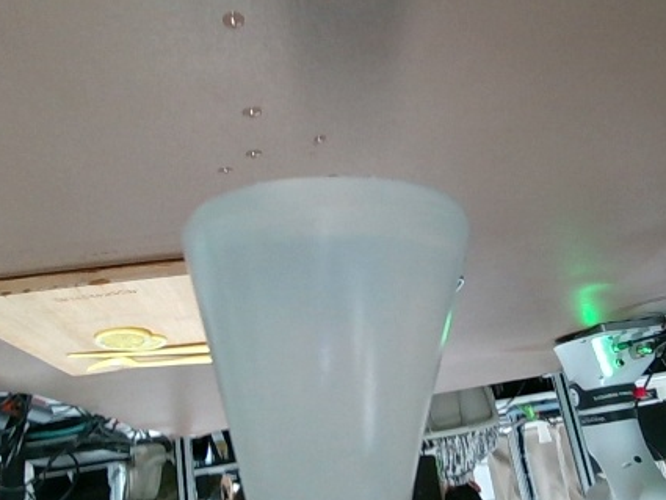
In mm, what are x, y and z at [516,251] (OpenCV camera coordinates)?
(204, 2, 660)

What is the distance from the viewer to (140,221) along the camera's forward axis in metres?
0.466

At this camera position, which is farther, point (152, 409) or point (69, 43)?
point (152, 409)

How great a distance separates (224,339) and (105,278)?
43.3cm

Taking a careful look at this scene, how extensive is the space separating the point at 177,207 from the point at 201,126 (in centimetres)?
10.7

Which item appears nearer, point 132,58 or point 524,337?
point 132,58

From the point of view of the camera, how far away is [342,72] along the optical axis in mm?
329

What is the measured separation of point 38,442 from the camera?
1.292 m

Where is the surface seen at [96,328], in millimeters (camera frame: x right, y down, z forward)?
(-242, 81, 642)

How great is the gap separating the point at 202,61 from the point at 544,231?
0.420 m

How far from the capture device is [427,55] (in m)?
0.324

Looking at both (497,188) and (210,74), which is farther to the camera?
(497,188)

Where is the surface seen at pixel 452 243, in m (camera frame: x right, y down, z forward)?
(0.026, -0.001, 0.128)

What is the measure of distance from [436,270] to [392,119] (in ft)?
0.879

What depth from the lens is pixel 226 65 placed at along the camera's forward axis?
0.313m

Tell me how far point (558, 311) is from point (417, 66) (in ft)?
2.503

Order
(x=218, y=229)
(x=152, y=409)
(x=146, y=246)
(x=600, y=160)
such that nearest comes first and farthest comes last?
(x=218, y=229) → (x=600, y=160) → (x=146, y=246) → (x=152, y=409)

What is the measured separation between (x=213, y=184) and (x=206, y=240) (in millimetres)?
304

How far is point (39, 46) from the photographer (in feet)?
0.938

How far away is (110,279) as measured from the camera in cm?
52.7

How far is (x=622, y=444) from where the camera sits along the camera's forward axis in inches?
43.82

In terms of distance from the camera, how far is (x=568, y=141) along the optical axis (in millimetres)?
438

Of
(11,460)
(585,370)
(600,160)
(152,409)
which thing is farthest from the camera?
(152,409)
